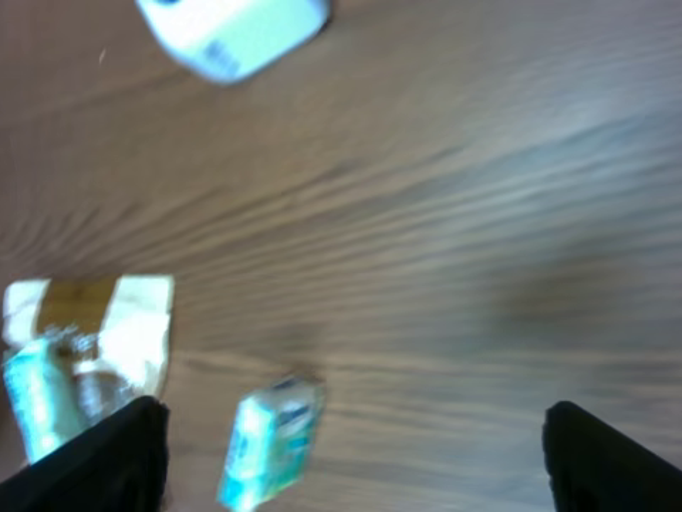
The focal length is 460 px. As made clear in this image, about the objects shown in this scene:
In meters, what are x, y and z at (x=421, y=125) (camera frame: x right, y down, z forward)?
(0.047, -0.076, 0.266)

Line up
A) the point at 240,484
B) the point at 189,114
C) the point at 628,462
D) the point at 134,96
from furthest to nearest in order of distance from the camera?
the point at 134,96 > the point at 189,114 > the point at 240,484 > the point at 628,462

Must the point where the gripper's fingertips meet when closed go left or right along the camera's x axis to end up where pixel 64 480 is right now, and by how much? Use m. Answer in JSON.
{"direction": "left", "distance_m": 0.044}

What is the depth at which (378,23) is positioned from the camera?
274 millimetres

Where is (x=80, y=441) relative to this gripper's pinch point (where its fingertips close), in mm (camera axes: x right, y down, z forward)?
(-46, -5, -20)

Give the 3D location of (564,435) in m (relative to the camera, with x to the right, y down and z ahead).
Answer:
(0.043, 0.035, 0.086)

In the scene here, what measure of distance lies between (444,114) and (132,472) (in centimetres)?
23.3

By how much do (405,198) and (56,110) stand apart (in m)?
0.325

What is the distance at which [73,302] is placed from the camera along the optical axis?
0.369 metres

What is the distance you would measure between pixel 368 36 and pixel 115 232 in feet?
0.831

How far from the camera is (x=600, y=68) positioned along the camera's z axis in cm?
22.4

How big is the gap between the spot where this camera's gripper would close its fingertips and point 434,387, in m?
0.192

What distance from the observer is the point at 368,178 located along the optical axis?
0.929 feet

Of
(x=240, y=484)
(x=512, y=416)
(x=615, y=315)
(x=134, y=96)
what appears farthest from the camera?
(x=134, y=96)

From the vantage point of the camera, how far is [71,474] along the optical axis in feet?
0.225

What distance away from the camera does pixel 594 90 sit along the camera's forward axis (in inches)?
8.87

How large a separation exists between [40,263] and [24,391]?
0.457 feet

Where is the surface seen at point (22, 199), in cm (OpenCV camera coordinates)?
(-29.1, -5.1, 43.5)

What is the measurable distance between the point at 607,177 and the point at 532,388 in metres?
0.120

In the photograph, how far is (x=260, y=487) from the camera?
27.7 centimetres

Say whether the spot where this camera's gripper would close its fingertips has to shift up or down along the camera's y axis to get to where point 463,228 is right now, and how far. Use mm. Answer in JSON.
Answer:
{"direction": "up", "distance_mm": 50}

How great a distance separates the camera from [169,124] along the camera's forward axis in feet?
1.149

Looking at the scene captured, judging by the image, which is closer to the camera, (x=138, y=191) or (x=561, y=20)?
(x=561, y=20)

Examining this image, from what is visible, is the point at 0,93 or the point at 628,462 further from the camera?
the point at 0,93

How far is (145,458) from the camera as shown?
0.090m

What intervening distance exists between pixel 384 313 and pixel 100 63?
30.6 cm

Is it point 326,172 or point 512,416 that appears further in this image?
point 326,172
